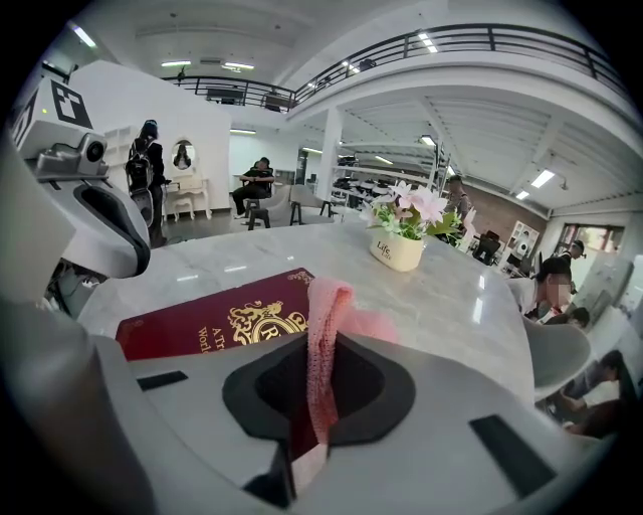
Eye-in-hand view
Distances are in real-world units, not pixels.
<question>need distance point (390, 135) to point (379, 144)</question>
<answer>Roughly 2.33m.</answer>
<question>need distance point (260, 320) to point (197, 193)</question>
<answer>Roughly 3.57m.</answer>
<question>need distance point (302, 283) to point (316, 375)</question>
<answer>Roughly 0.11m.</answer>
<question>If I'm looking through this camera, how far away is point (414, 137)?</question>
<answer>Roughly 3.05m.</answer>
<question>Would you say point (379, 144) sits under 3m away from the camera?</question>
<answer>Yep.</answer>
<question>Which has more distance from the camera: point (316, 375) or point (302, 283)?</question>
<answer>Point (302, 283).</answer>
<question>Is it the case that point (197, 193) lies farther from the camera than point (390, 135)?</question>
<answer>Nope.</answer>
<question>Does the gap between the lens and point (260, 320) exceed 0.21m?</question>
<answer>Nope.</answer>
